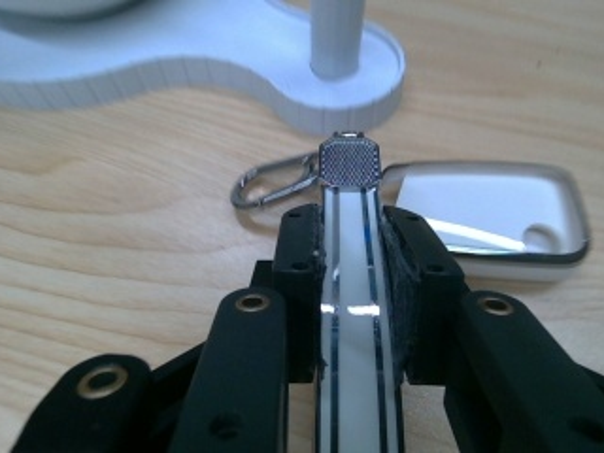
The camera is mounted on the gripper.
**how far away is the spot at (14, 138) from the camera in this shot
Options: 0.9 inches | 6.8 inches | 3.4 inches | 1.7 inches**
6.8 inches

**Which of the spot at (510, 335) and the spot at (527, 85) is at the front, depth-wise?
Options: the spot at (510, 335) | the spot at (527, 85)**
the spot at (510, 335)

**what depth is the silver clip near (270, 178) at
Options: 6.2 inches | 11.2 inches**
6.2 inches

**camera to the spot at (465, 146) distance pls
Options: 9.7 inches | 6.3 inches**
6.3 inches

